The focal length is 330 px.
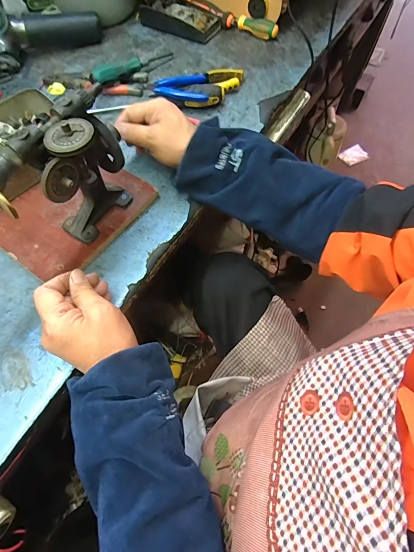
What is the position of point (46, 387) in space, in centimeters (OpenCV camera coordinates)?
(-18.0, 12.5, 35.1)

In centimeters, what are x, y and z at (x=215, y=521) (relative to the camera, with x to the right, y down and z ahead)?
(0.7, 21.6, 28.4)

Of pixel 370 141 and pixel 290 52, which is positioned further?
pixel 370 141

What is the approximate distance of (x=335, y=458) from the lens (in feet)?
0.633

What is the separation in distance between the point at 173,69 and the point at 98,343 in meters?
0.574

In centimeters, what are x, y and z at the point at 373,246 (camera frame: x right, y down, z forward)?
(17.6, -3.1, 36.4)

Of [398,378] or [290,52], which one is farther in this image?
[290,52]

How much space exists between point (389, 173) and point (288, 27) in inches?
49.50

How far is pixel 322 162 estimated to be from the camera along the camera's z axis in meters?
1.421

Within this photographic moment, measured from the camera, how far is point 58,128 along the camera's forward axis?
30.8cm

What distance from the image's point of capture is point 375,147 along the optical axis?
5.528 ft

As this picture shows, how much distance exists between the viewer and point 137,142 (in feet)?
1.500

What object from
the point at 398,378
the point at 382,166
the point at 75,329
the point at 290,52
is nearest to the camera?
the point at 398,378

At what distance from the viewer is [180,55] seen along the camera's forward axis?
65.7 cm

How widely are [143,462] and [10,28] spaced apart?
756 millimetres

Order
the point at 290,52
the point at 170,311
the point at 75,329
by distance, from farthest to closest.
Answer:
1. the point at 170,311
2. the point at 290,52
3. the point at 75,329

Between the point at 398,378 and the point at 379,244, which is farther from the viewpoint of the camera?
the point at 379,244

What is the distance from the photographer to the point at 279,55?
66.2 centimetres

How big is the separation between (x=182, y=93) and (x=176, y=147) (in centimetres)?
17.2

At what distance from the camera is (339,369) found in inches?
8.76

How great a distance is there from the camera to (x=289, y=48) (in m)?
0.672

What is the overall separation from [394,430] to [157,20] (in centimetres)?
81.6

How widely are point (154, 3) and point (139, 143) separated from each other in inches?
18.07
